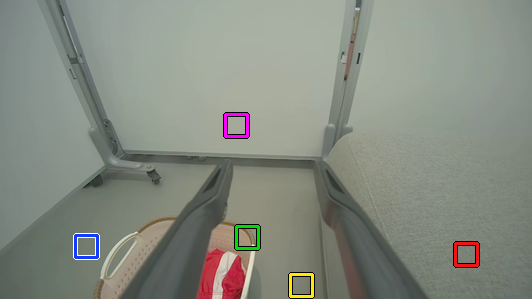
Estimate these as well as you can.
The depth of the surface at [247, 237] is forty-eight centimetres.
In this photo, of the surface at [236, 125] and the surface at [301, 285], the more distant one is the surface at [236, 125].
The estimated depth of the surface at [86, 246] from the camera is sixty-two centimetres.
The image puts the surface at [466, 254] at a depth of twenty-two centimetres.
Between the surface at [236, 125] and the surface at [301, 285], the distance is sixty centimetres.
